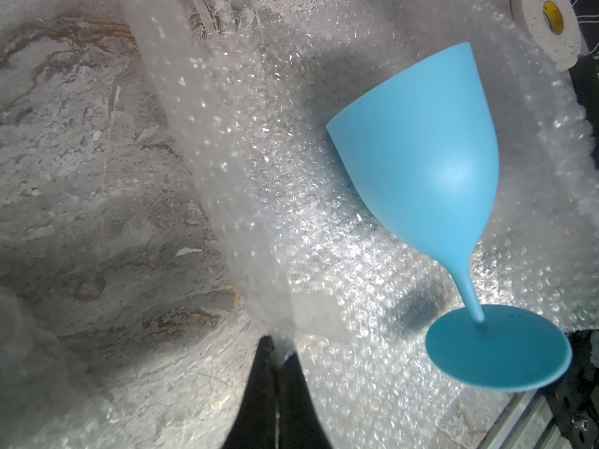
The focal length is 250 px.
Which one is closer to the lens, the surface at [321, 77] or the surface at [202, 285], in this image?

the surface at [202, 285]

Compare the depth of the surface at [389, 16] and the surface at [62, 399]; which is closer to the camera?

the surface at [62, 399]

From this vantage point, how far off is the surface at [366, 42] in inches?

8.4 in

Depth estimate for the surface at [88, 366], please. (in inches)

4.8 in

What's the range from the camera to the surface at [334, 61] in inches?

7.8 in

